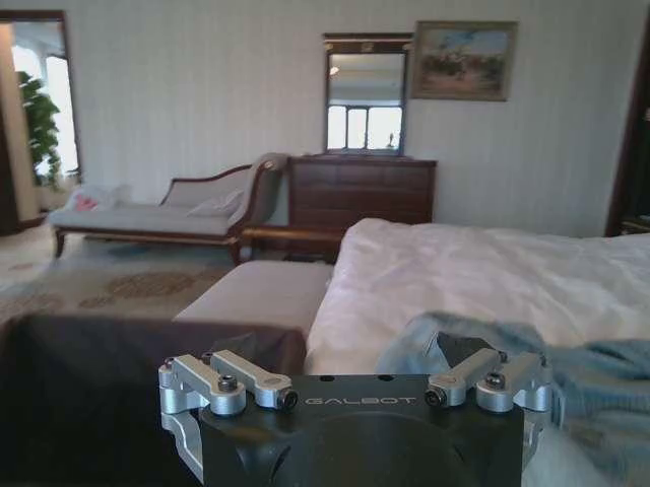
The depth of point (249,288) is 1.385 metres.
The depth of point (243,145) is 3.631 metres.
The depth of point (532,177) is 3.468 metres.
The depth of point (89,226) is 3.158 metres.
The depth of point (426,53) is 3.323 metres.
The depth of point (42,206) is 4.692 metres.
